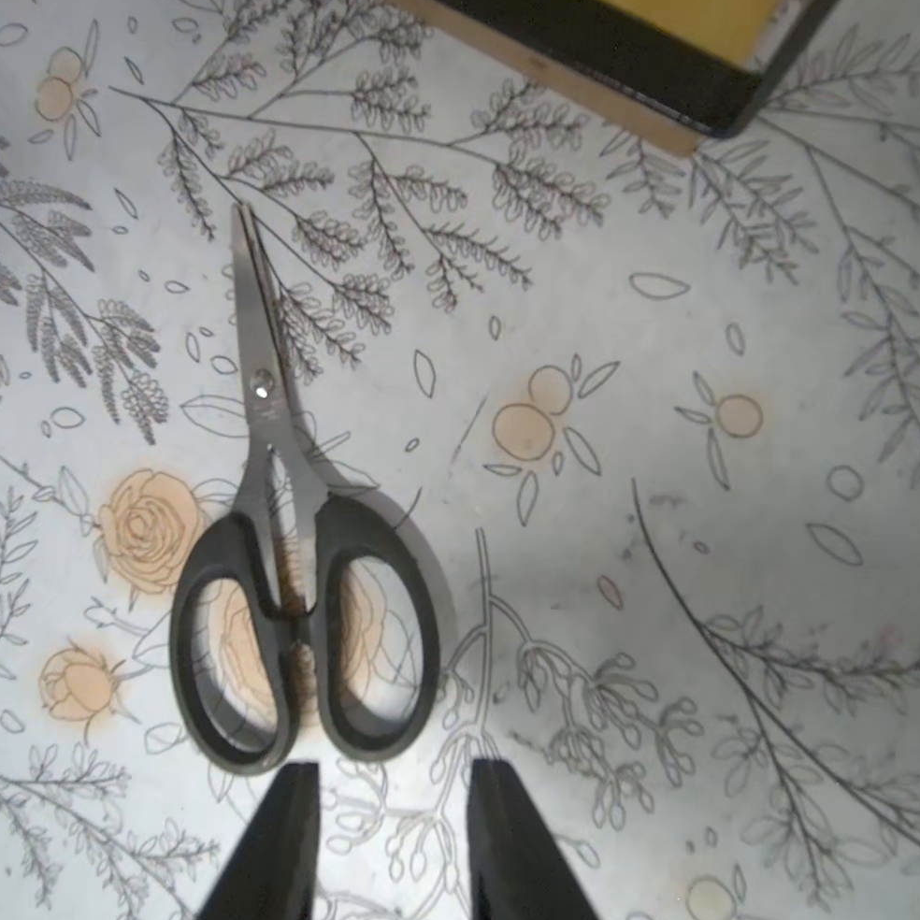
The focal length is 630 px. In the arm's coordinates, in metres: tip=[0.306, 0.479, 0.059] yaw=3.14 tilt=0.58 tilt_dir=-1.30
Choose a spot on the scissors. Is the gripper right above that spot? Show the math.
Scissors: pixel (236, 547)
Going straight down, the gripper lands at: (428, 710)
Error right in the picture ≈ -0.042 m
Error up in the picture ≈ 0.031 m
Picture right, in the arm's axes = (cos(yaw), sin(yaw)) = (cos(3.14), sin(3.14)) = (-1.000, 0.002)
Picture up, in the arm's axes = (-sin(yaw), cos(yaw)) = (-0.002, -1.000)
Move = error right × picture right + error up × picture up = -0.042 × (-1.000, 0.002) + 0.031 × (-0.002, -1.000) = (0.042, -0.031) m
Goal = tip + move = (0.306, 0.479) + (0.042, -0.031) = (0.348, 0.448) m
Distance to move = √(0.042² + (-0.031)²) = 0.052 m
Lined up (within 0.02 m)? 0.052 ≥ 0.02, so no
